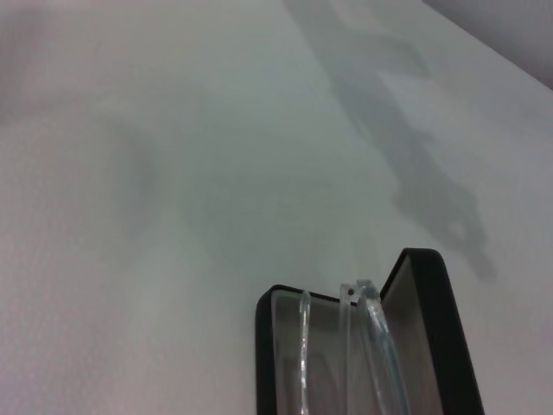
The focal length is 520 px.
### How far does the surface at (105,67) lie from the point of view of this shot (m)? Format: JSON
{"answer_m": 0.295}

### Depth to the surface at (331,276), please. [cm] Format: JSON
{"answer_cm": 30.5}

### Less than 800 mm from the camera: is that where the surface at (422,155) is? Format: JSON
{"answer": true}

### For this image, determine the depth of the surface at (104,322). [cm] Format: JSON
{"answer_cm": 22.3}

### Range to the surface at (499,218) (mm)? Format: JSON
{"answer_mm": 437}

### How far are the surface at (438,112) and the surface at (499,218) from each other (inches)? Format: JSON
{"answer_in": 4.4}

